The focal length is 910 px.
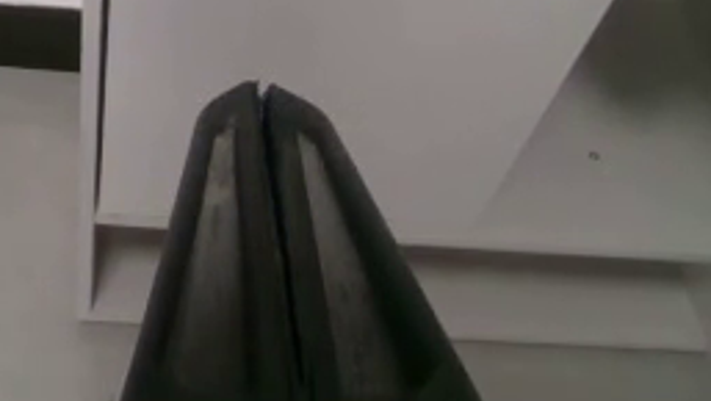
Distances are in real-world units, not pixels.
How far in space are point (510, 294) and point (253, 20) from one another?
344 mm

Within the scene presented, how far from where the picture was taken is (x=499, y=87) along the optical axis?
0.428 meters

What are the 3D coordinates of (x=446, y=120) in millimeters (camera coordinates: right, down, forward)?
(41, -39, 441)

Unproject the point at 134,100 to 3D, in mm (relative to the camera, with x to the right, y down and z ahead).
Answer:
(-101, -45, 397)

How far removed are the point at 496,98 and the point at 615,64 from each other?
0.230m

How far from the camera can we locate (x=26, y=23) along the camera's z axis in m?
0.625

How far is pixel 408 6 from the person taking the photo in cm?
38.0

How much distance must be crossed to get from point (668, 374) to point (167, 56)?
44.5 cm

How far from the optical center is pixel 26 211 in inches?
23.30

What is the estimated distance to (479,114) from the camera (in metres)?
0.442

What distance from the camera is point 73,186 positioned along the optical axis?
2.016 feet

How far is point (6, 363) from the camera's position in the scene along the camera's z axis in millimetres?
533

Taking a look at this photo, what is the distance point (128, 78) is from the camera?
1.265 feet

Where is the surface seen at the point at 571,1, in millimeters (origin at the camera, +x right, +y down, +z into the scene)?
(87, -83, 392)

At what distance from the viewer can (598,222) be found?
563mm

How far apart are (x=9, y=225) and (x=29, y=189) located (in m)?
0.031

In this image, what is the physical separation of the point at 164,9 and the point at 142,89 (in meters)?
0.048
